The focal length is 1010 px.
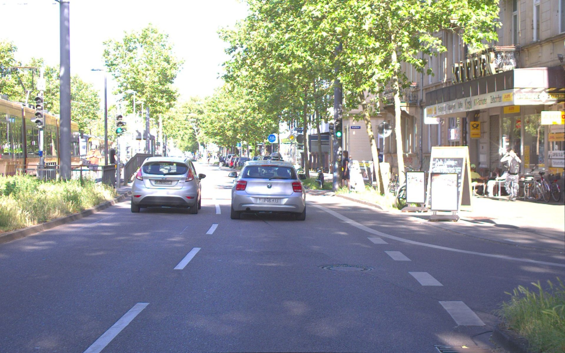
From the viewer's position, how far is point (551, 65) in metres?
34.6

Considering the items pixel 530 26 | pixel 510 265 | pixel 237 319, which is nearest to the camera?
pixel 237 319

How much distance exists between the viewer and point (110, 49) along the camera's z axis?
7141 cm

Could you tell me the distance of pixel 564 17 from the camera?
33576 millimetres

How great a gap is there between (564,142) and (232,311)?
2573cm

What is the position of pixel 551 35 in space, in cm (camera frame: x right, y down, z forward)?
(930, -469, 3466)

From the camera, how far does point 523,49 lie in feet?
119

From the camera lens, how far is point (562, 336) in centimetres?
750

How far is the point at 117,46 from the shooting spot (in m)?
71.5

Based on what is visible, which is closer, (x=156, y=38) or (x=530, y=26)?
(x=530, y=26)

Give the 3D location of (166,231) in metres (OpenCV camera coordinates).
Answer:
(-2.28, 1.15, 20.10)

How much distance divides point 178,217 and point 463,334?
16109 millimetres

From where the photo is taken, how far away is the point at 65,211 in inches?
839

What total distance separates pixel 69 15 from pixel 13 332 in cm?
2294

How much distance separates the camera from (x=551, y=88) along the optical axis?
32015 mm

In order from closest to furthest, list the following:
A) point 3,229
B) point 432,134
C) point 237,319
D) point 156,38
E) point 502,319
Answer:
point 502,319, point 237,319, point 3,229, point 432,134, point 156,38

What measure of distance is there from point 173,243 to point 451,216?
913 centimetres

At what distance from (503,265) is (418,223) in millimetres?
9365

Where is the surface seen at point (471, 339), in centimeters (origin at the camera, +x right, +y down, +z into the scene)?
(163, 141, 863)

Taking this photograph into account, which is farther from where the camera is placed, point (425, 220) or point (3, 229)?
point (425, 220)

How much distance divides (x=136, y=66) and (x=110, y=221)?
49.6 meters

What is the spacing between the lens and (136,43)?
7181cm

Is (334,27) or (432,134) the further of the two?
(432,134)
